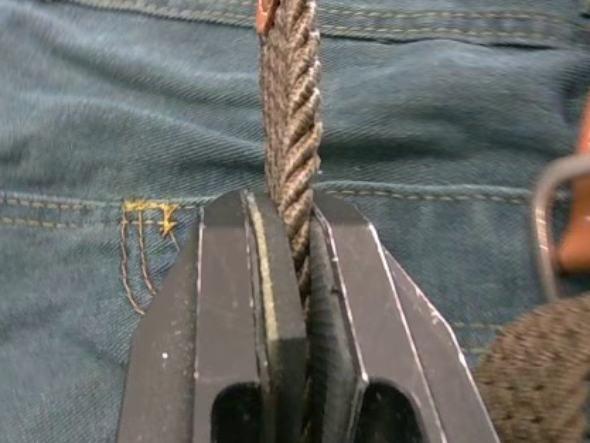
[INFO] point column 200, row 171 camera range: 15.6 cm.
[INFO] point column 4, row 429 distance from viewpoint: 14.5 cm.
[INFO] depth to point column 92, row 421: 14.2 cm.
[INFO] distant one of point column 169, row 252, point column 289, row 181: Point column 169, row 252.
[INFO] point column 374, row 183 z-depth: 14.8 cm.
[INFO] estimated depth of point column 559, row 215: 13.9 cm.
